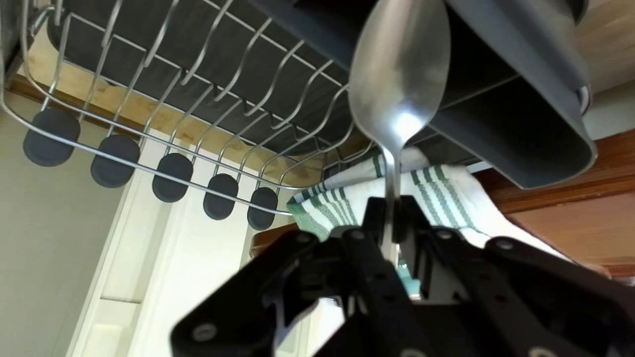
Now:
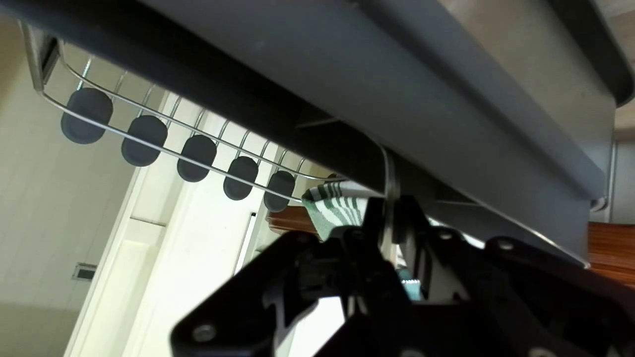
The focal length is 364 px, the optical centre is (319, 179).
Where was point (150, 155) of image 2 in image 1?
[122, 176]
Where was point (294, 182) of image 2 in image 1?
[277, 197]
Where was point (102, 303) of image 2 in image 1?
out of view
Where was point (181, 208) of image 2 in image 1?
[157, 280]
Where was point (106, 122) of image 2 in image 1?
[74, 140]
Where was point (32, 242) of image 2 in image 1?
out of view
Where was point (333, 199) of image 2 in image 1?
[320, 195]
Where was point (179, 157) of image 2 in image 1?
[155, 174]
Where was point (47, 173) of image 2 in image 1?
[5, 267]
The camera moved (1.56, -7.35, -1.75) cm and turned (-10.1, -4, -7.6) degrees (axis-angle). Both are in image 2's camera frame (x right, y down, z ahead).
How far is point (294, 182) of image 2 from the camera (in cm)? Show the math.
Match in image 1: (277, 197)
Lens distortion: small
Without the rotation = (277, 197) rotated by (10.1, 4, 7.6) degrees = (305, 129)
Disparity in y = 129 − 182 = -53 px
Pixels from centre = 129 − 179 = -50 px
Depth = (focal length × move down − pixels from centre × move ahead) ÷ disparity = (364 × (-7.35) − (-50) × (-1.75)) ÷ (-53) = (-2675.4 − 87.5) ÷ (-53) = -2762.9 ÷ (-53) = 52.1 cm
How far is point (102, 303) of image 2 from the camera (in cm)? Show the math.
Match in image 1: out of view, so can't triangulate
Depth ≈ 163.1 cm
